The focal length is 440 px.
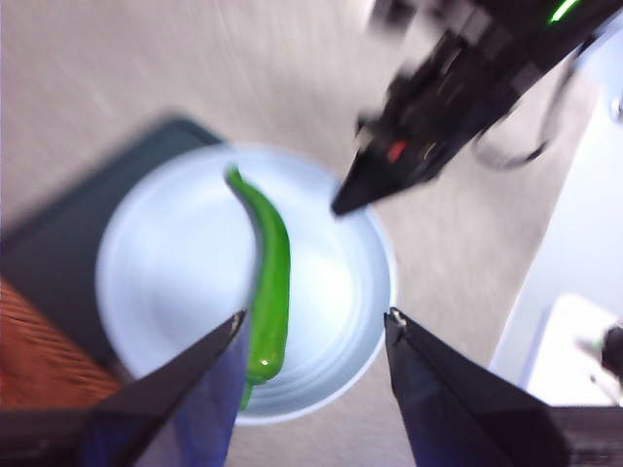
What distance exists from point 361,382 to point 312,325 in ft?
0.21

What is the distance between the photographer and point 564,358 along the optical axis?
43.4cm

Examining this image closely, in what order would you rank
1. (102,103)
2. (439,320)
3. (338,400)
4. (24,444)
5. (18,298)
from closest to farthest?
(24,444), (18,298), (338,400), (439,320), (102,103)

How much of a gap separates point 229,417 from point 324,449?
0.909ft

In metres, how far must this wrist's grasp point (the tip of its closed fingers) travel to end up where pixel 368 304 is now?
0.28

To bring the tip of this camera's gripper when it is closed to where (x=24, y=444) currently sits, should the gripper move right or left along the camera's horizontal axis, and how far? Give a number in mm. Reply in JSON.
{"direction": "left", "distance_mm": 34}

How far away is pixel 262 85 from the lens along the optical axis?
0.56 m

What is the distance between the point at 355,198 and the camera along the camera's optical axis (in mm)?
326

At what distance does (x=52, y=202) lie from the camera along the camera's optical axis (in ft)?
1.40

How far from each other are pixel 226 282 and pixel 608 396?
371 mm

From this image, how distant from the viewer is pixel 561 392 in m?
0.41

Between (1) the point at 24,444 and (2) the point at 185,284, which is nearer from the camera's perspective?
(1) the point at 24,444

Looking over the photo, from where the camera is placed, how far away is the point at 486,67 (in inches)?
9.95

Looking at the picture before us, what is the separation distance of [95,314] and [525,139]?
1.779ft

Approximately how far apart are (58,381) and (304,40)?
51.3 centimetres

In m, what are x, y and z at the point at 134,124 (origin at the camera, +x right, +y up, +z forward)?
(-0.206, 0.123, 0.498)

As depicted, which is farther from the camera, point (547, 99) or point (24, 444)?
point (547, 99)

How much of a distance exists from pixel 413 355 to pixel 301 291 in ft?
0.97

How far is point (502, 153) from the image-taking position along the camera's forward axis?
0.57m

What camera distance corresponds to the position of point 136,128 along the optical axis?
1.621 feet

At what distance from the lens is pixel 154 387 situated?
0.280 ft

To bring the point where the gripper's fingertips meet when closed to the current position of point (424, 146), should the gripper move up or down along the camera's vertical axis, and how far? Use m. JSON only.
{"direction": "up", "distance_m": 0.084}

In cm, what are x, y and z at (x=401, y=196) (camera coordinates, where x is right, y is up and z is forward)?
(9.5, 4.3, 50.5)

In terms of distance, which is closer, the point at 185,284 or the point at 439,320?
the point at 185,284

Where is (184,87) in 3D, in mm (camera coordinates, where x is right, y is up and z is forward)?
(-163, 179, 540)

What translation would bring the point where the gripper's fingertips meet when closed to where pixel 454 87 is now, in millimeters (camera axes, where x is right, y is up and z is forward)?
(81, 115, 134)

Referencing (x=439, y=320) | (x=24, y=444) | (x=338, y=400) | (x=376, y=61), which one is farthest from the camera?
(x=376, y=61)
